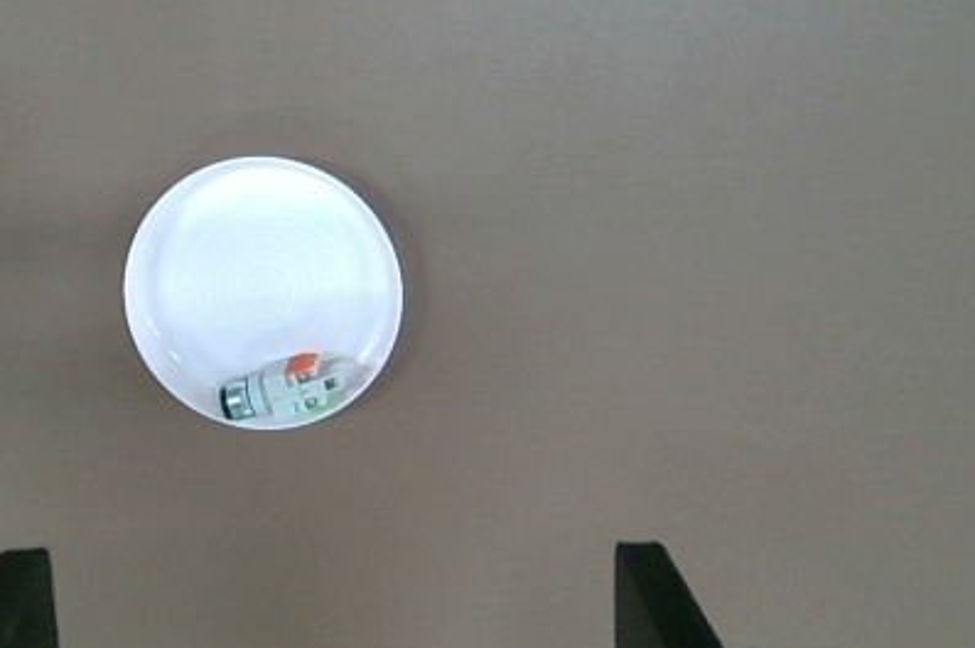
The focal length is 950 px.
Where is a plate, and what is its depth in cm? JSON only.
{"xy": [264, 285], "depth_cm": 63.6}
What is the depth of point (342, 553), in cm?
67.0
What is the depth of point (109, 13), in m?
0.619
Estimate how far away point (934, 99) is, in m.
0.609
